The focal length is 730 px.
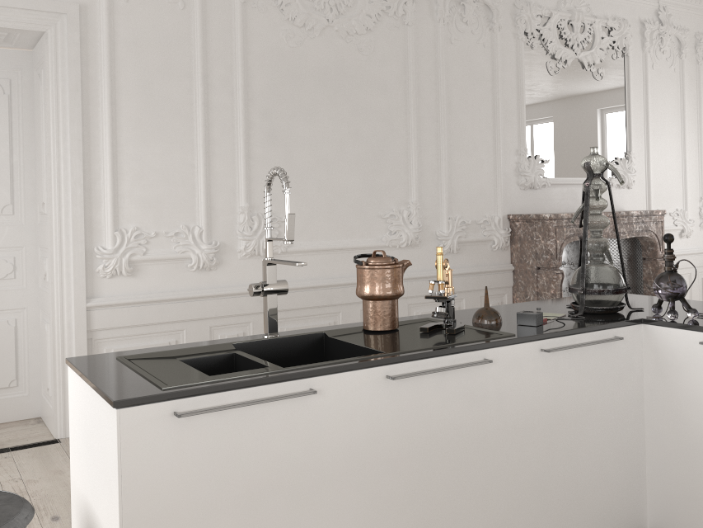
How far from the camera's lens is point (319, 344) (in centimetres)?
257

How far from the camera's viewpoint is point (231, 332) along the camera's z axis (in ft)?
16.4

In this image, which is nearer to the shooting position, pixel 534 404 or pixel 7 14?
pixel 534 404

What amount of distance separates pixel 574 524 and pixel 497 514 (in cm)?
36

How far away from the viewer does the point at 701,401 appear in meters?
2.50

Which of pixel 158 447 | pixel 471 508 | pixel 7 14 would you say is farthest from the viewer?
pixel 7 14

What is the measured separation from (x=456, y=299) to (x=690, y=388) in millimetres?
3436

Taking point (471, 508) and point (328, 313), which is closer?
point (471, 508)

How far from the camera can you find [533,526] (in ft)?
8.00

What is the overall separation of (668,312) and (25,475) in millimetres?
3208

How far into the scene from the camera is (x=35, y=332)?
4.91m

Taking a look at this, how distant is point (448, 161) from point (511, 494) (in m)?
3.83

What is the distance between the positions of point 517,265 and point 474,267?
429mm

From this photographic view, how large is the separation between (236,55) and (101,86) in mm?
920

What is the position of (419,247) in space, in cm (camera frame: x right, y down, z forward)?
(53, -13, 574)

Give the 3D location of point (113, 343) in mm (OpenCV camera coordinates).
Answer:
(-1468, 485, 4606)

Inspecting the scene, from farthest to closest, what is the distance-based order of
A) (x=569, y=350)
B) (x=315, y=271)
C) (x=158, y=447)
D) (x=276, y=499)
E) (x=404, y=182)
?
(x=404, y=182)
(x=315, y=271)
(x=569, y=350)
(x=276, y=499)
(x=158, y=447)

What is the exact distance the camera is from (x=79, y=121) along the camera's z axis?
4.38 metres

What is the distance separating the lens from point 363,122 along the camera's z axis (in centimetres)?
543

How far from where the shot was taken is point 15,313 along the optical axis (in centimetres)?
485

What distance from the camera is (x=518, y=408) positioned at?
238 centimetres

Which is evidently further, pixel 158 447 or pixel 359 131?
pixel 359 131

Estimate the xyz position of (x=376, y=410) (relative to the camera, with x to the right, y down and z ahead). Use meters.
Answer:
(0.07, 0.41, 2.10)
